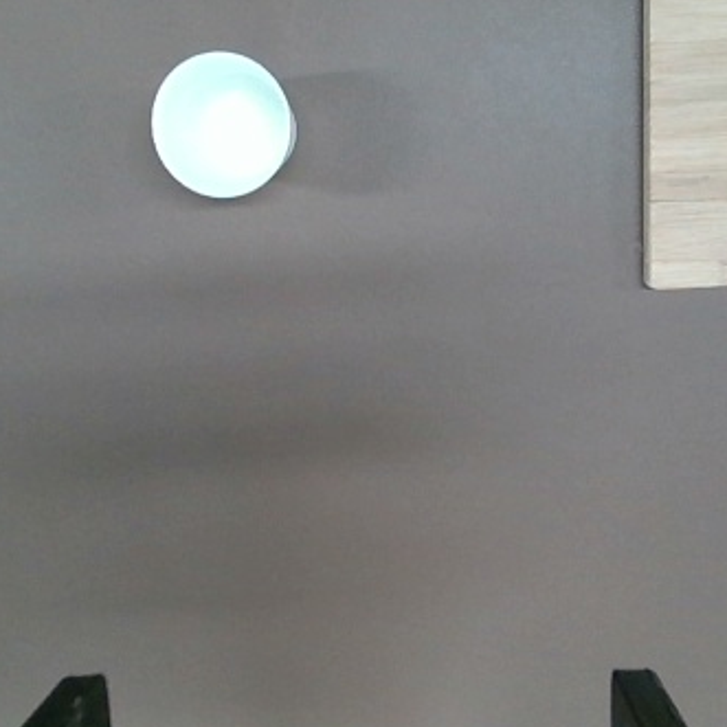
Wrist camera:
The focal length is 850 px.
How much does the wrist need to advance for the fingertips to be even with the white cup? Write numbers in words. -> thirty-two centimetres
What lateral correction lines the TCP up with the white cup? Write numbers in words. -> nine centimetres to the left
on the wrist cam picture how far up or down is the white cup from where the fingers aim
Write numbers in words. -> sixteen centimetres up
